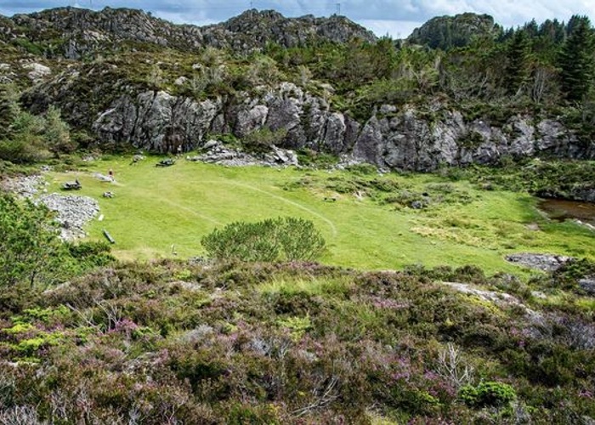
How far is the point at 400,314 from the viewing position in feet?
36.8

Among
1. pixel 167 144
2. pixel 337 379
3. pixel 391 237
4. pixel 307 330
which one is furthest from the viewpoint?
pixel 167 144

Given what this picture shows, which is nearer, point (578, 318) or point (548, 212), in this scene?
point (578, 318)

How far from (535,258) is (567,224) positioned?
47.5ft

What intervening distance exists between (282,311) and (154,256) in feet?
63.2

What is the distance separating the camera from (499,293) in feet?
47.6

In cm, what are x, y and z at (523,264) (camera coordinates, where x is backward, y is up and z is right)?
(-3178, -402, 1735)

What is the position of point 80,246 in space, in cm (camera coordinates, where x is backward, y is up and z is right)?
(-2556, -208, -1343)

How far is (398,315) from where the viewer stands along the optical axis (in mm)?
11125

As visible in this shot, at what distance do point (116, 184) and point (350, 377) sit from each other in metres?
43.7

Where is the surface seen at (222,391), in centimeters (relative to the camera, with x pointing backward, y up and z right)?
(-674, -292, -123)

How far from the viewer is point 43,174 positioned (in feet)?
150

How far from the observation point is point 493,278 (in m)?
20.2

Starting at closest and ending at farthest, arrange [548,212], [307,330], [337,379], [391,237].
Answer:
[337,379] < [307,330] < [391,237] < [548,212]

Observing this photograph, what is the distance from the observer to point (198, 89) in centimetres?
6806

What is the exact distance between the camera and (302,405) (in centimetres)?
650

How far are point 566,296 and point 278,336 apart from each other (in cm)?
1423

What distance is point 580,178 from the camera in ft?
186

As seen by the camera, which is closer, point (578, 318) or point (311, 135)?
point (578, 318)

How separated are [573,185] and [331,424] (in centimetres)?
6109

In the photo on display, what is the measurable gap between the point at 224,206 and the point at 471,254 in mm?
23437

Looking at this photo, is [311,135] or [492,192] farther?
[311,135]

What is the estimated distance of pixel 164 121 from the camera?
2463 inches
